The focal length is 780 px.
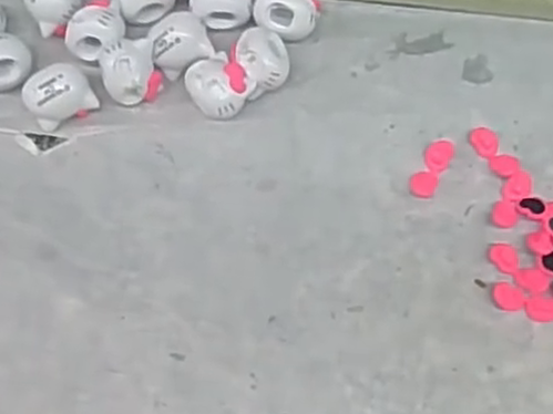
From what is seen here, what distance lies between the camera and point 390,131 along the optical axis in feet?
1.007

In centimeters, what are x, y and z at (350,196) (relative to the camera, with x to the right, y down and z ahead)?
(2.9, -0.4, 30.1)

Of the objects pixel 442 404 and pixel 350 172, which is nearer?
pixel 442 404

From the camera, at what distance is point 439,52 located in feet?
1.041

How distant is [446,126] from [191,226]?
0.108 m

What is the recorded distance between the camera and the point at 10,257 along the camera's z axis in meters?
0.297

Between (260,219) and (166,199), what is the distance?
3.9 centimetres

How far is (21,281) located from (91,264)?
2.6 centimetres

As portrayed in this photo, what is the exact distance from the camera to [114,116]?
317 millimetres

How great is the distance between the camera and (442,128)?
307 millimetres

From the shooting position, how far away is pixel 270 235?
294 millimetres

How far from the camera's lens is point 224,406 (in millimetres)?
275

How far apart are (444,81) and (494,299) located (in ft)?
0.296

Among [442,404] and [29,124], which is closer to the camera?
[442,404]

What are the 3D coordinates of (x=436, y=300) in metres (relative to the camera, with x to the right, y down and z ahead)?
(0.059, 0.034, 0.284)

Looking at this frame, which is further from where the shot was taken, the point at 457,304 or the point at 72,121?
the point at 72,121

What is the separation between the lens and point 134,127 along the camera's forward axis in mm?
315

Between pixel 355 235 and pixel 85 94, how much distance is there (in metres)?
0.120

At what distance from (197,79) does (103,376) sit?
117 millimetres

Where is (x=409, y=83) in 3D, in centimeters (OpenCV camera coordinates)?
(5.4, -5.0, 31.2)

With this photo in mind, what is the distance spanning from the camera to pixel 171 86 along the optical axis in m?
0.319
